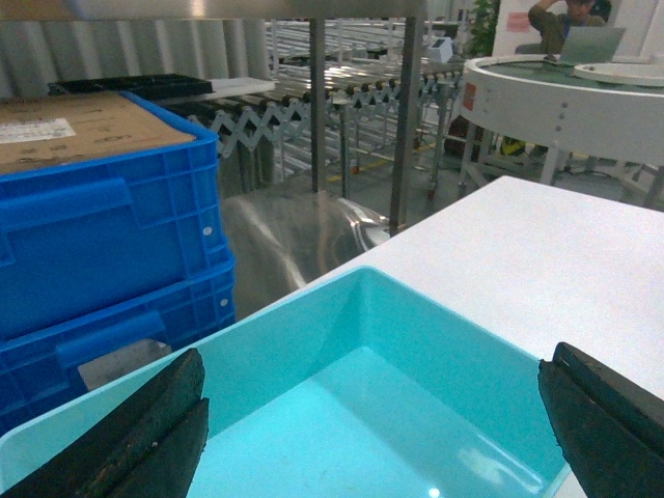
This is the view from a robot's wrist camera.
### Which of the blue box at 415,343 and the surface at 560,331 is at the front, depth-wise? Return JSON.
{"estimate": "blue box at 415,343"}

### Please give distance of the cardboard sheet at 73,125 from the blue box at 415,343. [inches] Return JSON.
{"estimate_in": 20.4}

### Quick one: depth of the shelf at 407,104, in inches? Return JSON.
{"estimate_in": 44.4}

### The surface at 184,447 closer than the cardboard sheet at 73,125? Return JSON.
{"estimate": true}

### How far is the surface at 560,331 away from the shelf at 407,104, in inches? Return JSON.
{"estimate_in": 32.0}

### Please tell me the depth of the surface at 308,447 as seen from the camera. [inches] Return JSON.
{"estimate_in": 14.2}

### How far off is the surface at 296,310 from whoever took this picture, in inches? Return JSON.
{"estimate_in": 15.0}

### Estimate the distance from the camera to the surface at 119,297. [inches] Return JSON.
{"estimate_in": 18.2}

